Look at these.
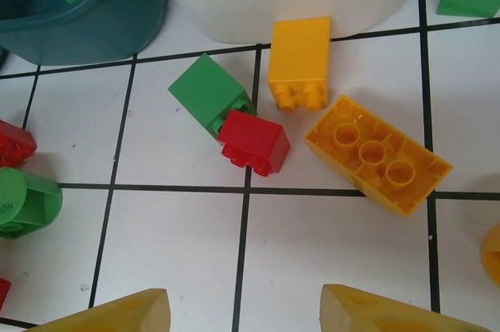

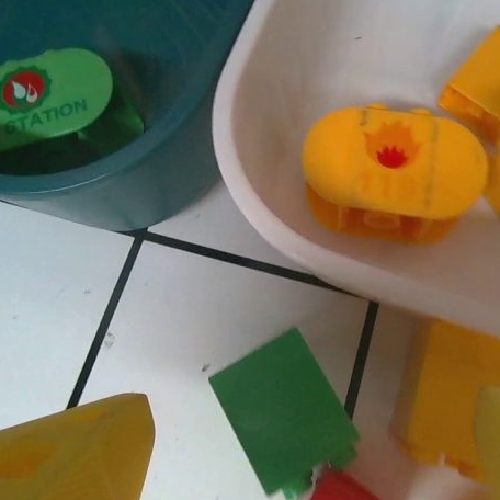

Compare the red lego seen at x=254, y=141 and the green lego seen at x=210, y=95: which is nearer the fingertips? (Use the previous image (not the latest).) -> red lego
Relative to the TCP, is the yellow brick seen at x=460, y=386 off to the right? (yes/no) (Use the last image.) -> Yes
